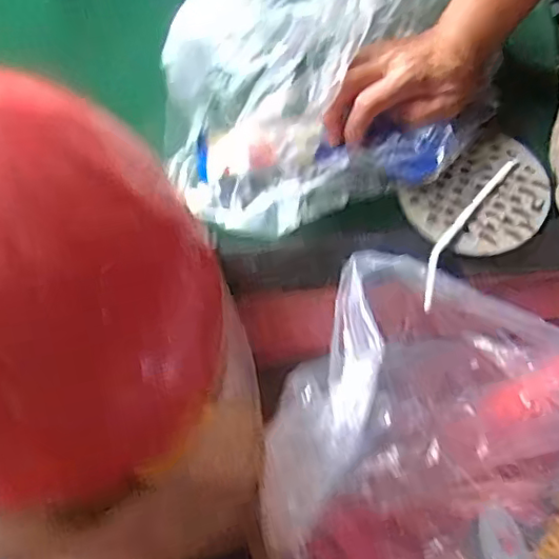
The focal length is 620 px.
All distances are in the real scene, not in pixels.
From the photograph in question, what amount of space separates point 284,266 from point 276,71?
0.461ft

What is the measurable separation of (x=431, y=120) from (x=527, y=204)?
0.096m

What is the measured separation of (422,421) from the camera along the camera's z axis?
44.3 cm

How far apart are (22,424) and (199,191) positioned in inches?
9.16

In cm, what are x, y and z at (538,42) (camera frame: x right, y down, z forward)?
(21.9, -20.0, 51.7)

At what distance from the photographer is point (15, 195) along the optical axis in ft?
0.859

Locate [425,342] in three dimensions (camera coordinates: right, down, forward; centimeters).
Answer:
(10.6, 4.5, 45.3)

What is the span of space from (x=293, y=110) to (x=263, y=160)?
0.045 metres

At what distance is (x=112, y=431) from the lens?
0.306 meters

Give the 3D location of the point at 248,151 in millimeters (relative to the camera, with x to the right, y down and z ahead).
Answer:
(-23, -98, 472)

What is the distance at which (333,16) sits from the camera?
44.0 cm

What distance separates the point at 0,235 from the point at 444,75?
0.327 metres

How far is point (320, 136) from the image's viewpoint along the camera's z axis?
477mm

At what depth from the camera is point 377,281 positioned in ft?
1.449

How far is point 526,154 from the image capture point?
47.4cm

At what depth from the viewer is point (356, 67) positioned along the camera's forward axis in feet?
1.461

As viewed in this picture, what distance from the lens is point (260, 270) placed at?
0.446 meters

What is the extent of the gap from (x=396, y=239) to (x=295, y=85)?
0.431 ft
